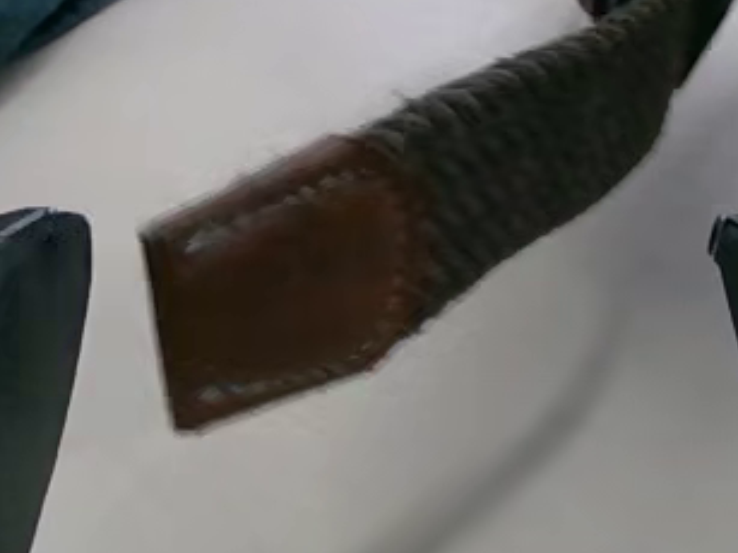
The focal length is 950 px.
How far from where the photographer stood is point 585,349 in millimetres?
217

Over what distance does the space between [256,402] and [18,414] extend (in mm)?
41

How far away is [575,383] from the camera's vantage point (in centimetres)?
21.1

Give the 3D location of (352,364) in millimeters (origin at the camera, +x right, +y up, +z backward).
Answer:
(-2, -11, -117)

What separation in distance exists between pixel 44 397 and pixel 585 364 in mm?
153

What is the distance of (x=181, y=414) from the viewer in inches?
4.36

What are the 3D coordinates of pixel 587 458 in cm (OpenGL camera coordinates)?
(4.5, -3.7, -19.9)

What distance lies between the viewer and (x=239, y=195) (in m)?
0.102

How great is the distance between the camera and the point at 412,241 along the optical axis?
113mm

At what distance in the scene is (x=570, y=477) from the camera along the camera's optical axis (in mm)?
194

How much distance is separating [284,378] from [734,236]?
0.171 ft

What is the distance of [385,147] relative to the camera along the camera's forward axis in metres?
0.107

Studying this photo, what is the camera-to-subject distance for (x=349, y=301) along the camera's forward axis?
11.1 centimetres

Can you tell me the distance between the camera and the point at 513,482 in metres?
0.191

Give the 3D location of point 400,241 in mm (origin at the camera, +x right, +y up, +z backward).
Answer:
(3, 4, -112)
